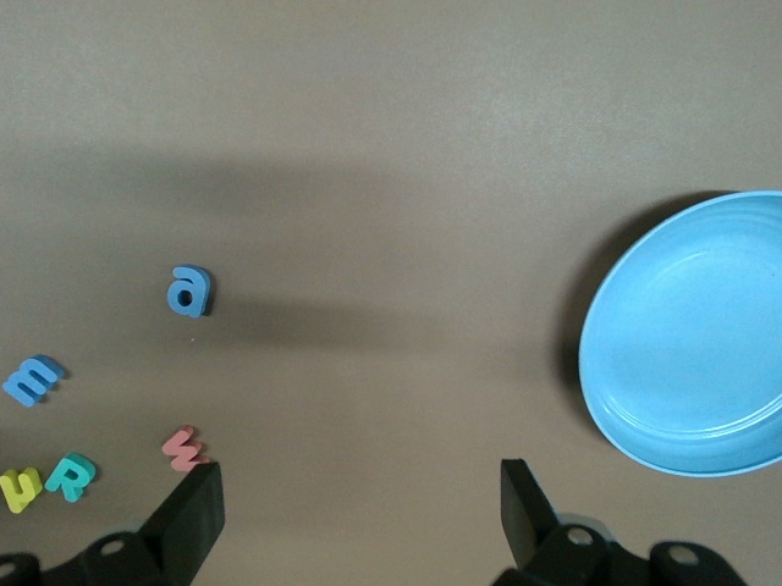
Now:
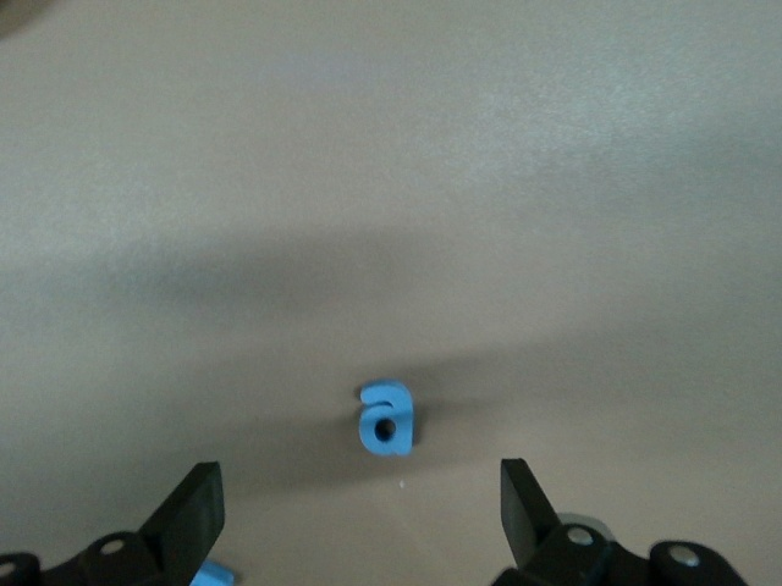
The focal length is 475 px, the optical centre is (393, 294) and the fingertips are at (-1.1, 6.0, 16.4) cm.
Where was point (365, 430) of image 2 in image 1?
[171, 294]
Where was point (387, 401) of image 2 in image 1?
[190, 279]
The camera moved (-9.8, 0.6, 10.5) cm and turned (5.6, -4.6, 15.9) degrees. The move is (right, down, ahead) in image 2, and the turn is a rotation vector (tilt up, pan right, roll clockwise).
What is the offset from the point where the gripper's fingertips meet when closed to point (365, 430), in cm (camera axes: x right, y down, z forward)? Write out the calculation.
Same point in image 1: (171, 294)
Lens distortion: small
With the camera's turn undone = (171, 294) rotated by (-5.6, 4.6, -15.9) degrees = (228, 394)
Shift in x = 228 - 365 = -137 px
Pixels from centre = 228 - 393 = -165 px
Depth = (focal length * move right - pixels from centre * move ahead) / shift = (475 * (-9.8) - (-165) * 10.5) / (-137) = (-4655 - (-1732.5)) / (-137) = -2922.5 / (-137) = 21.3 cm
Right of the camera = (x - centre x) * depth / focal length = (365 - 393) * 21.3 / 475 = -1.3 cm
Down from the camera = (y - centre y) * depth / focal length = (430 - 294) * 21.3 / 475 = 6.1 cm
From the fingertips = (right, down, depth) - fingertips = (-1.3, 6.1, 21.3) - (-1.1, 6.0, 16.4) = (-0.2, 0.1, 4.9) cm
Would the fingertips close on that exact spot? no
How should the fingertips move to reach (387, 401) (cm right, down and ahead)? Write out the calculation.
Same point in image 1: (190, 279)
Lens distortion: small
With the camera's turn undone = (190, 279) rotated by (-5.6, 4.6, -15.9) degrees = (242, 374)
Shift in x = 242 - 387 = -145 px
Pixels from centre = 242 - 393 = -151 px
Depth = (focal length * move right - pixels from centre * move ahead) / shift = (475 * (-9.8) - (-151) * 10.5) / (-145) = (-4655 - (-1585.5)) / (-145) = -3069.5 / (-145) = 21.2 cm
Right of the camera = (x - centre x) * depth / focal length = (387 - 393) * 21.2 / 475 = -0.3 cm
Down from the camera = (y - centre y) * depth / focal length = (401 - 294) * 21.2 / 475 = 4.8 cm
From the fingertips = (right, down, depth) - fingertips = (-0.3, 4.8, 21.2) - (-1.1, 6.0, 16.4) = (0.8, -1.2, 4.8) cm
Would the fingertips close on that exact spot? no
